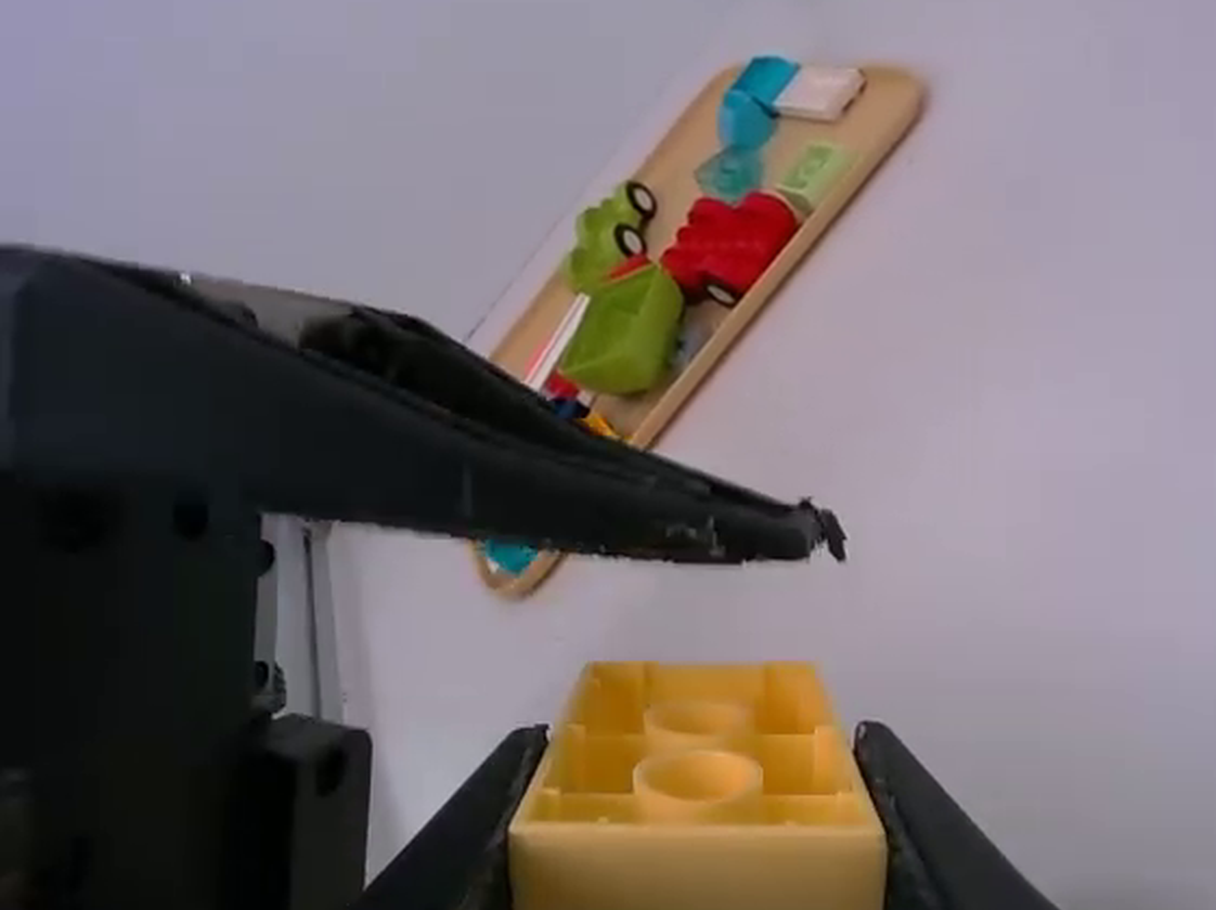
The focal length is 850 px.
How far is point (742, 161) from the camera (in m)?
0.541
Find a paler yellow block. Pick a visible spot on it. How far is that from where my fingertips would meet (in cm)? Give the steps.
Where the fingertips would meet: at (702, 774), depth ≈ 9.5 cm
Paler yellow block: at (696, 811), depth ≈ 7.9 cm
Ahead = object depth − fingertip depth = 7.9 − 9.5 = -1.6 cm
Right of the fingertips ≈ -0.1 cm
Down from the fingertips ≈ -0.2 cm
Straight-line distance = √(ahead² + right² + down²) = √((-1.6)² + (-0.1)² + (-0.2)²) = 1.6 cm
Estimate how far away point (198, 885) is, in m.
0.120
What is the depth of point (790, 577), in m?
0.345
